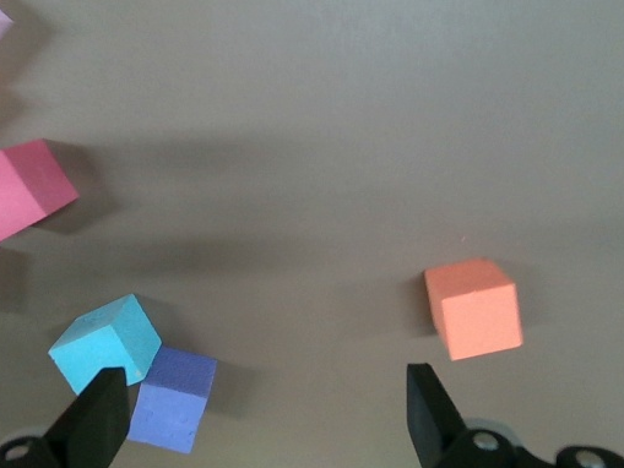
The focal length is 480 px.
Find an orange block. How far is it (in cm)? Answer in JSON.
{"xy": [472, 294], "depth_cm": 38.4}
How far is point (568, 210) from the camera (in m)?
0.428
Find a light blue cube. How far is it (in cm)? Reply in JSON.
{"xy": [115, 336], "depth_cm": 39.6}
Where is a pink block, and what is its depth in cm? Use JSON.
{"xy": [9, 190], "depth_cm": 35.9}
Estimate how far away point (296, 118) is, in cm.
40.3
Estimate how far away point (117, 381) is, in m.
0.140
